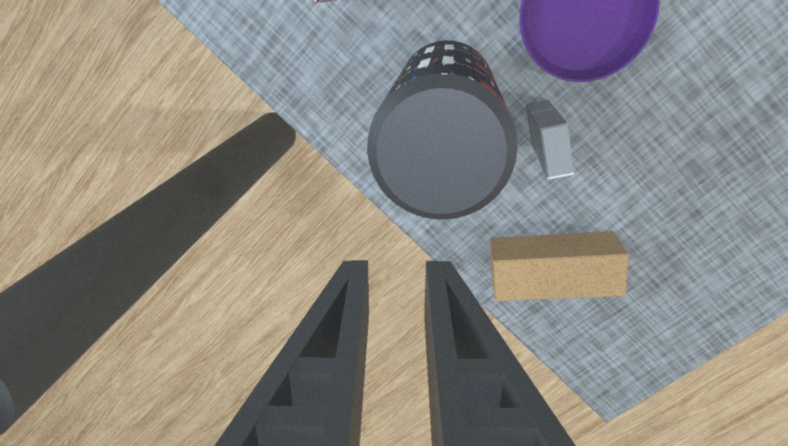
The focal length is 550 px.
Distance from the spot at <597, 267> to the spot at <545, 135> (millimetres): 95 mm
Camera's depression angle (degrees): 66°
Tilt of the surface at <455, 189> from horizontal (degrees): 0°
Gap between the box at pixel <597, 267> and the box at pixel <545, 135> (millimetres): 56 mm
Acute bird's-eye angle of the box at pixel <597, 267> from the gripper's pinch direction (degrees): 6°
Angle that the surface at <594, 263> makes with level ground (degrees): 0°
